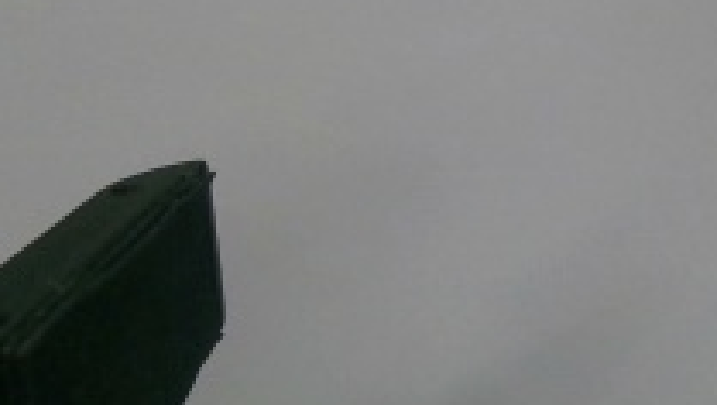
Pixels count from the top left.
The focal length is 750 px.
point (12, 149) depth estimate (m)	0.201
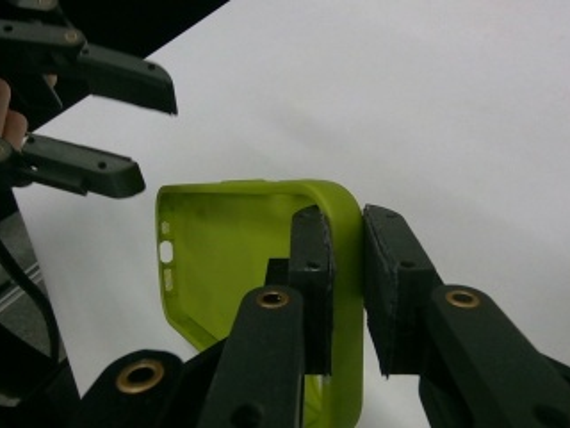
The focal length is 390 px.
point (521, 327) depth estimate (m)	0.190
